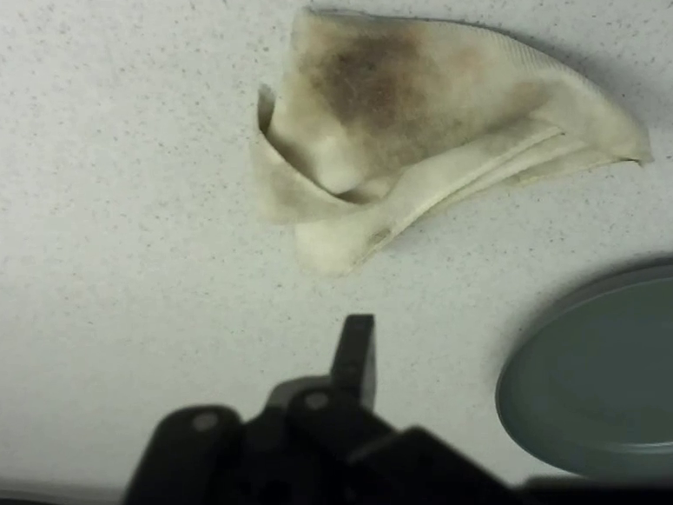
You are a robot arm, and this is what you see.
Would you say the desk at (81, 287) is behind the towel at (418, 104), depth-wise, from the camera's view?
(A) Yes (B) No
A
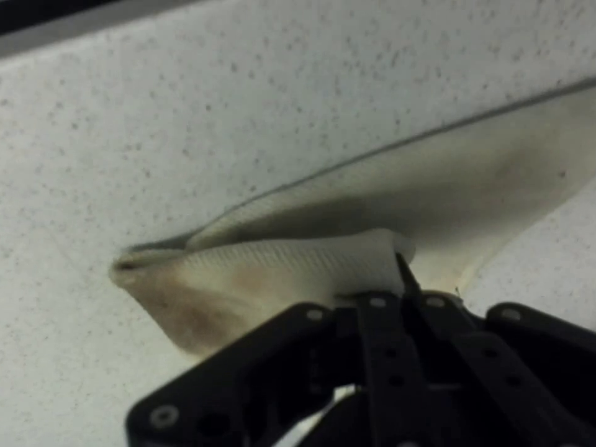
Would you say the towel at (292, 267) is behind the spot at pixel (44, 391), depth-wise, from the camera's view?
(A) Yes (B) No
B
